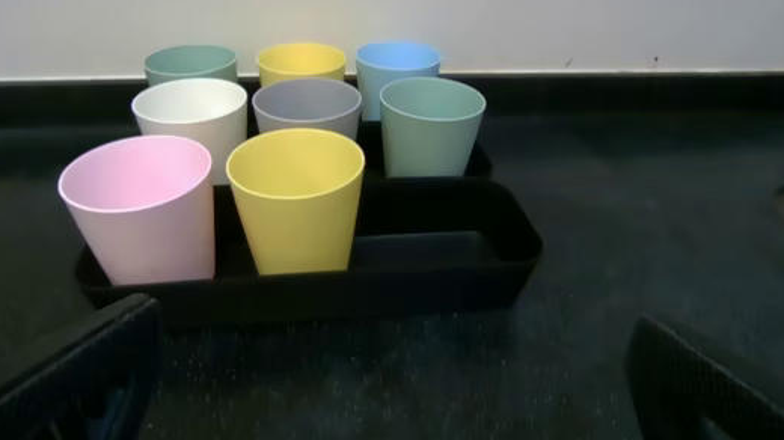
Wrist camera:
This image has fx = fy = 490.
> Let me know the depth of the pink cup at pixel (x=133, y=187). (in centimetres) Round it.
28 cm.
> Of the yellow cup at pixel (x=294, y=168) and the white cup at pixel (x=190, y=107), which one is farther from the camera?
The white cup.
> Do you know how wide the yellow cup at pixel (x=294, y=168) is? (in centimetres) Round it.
6 cm.
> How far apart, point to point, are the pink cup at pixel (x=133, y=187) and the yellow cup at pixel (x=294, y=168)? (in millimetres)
93 mm.
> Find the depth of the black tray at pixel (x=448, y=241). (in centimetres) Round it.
35 cm.
